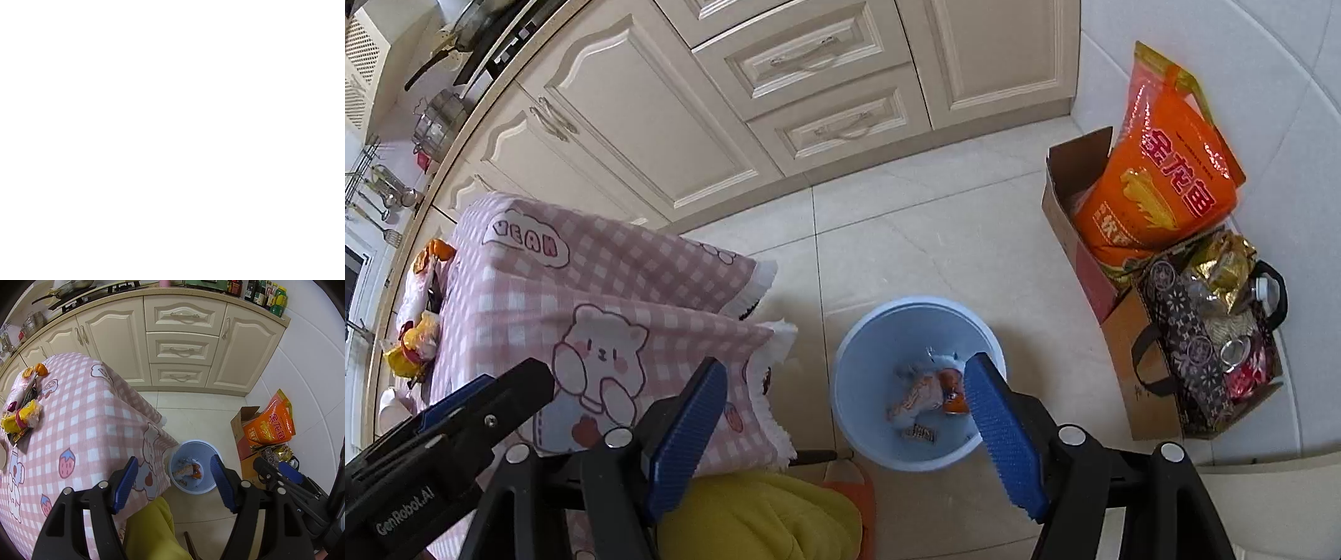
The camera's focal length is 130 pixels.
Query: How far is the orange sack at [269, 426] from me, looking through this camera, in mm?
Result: 630 mm
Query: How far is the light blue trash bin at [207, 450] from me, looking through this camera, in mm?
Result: 624 mm
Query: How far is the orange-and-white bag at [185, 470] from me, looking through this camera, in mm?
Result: 733 mm
